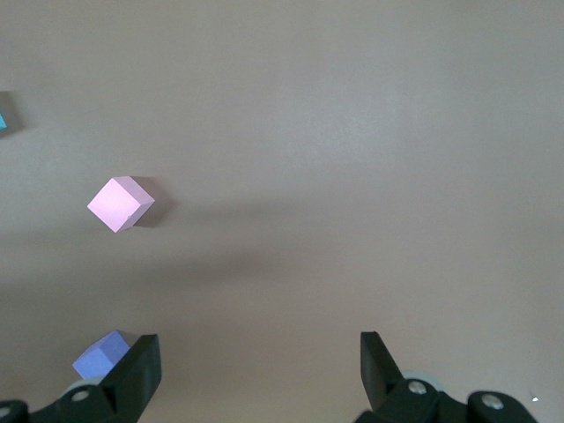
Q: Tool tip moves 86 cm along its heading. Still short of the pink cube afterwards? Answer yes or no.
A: No.
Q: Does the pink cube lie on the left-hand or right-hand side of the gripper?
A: Left.
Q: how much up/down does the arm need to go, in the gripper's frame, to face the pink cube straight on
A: Up by 3.4 cm.
